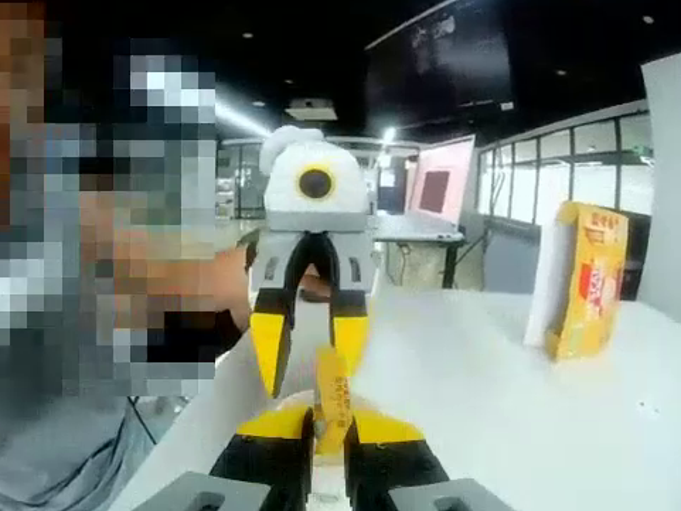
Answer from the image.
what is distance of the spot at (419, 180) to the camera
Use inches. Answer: 35.7 inches
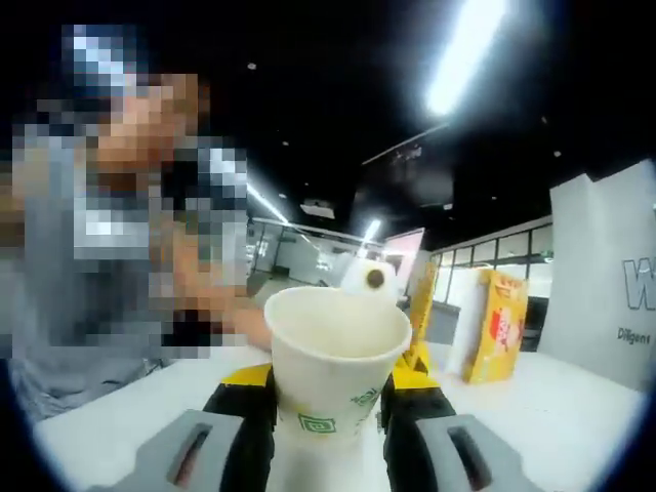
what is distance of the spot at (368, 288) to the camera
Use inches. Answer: 9.7 inches
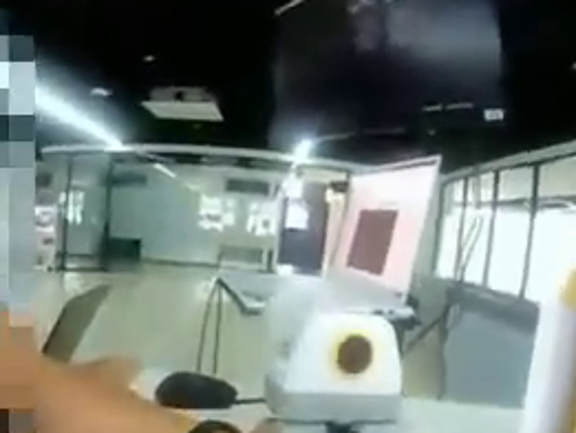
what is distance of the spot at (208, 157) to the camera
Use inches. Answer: 190.2 inches
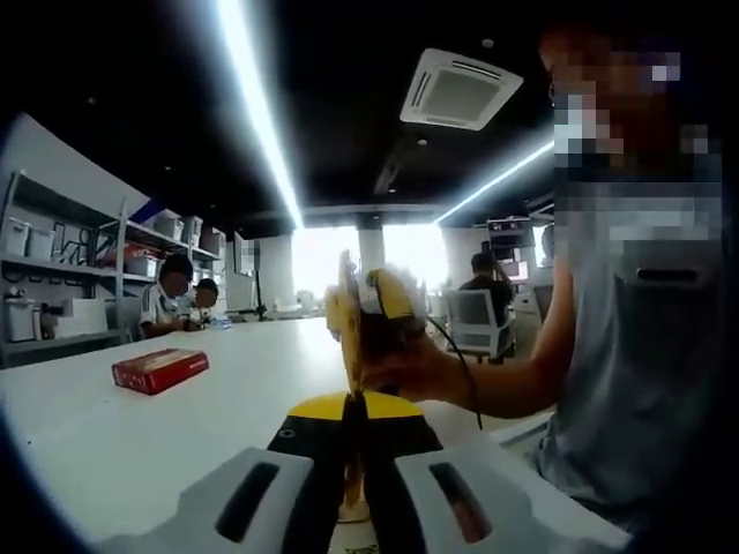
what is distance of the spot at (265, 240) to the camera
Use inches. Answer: 193.7 inches
